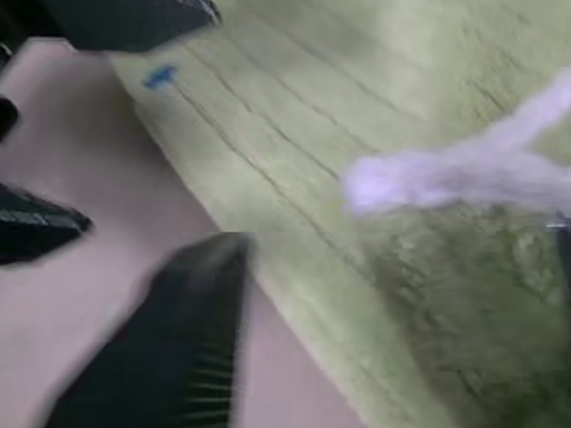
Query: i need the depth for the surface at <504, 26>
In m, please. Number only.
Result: 0.152
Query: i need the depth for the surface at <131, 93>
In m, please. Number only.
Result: 0.221
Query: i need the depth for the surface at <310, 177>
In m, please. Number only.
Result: 0.162
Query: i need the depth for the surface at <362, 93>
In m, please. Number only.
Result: 0.167
